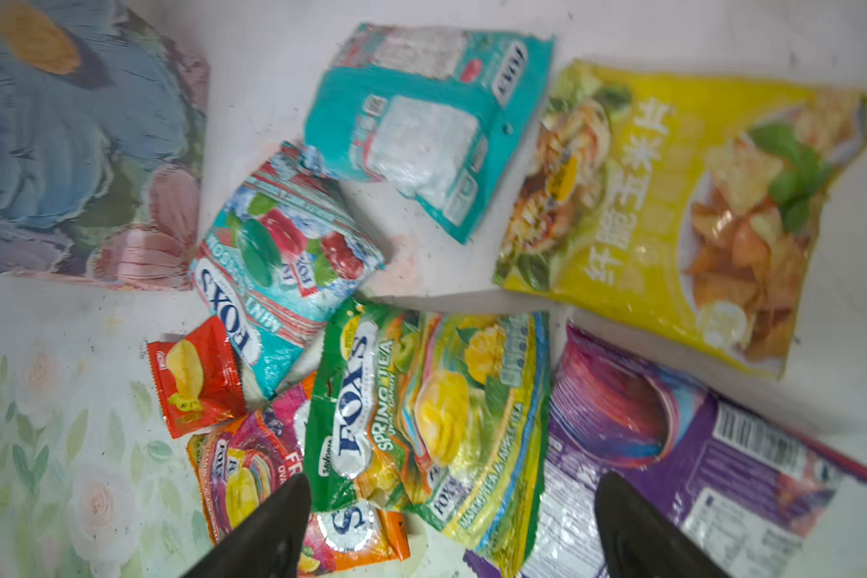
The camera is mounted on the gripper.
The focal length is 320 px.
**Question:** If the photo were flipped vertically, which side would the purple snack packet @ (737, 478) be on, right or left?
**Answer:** right

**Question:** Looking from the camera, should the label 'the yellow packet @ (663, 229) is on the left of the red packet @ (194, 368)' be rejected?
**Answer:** yes

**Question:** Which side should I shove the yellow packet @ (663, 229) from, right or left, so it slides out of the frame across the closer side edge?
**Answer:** left

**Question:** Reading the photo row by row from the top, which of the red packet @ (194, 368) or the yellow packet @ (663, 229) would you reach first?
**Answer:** the yellow packet

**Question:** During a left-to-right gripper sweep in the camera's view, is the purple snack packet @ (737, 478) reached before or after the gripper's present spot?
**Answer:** after

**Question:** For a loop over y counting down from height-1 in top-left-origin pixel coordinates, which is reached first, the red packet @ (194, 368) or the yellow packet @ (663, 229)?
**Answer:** the red packet

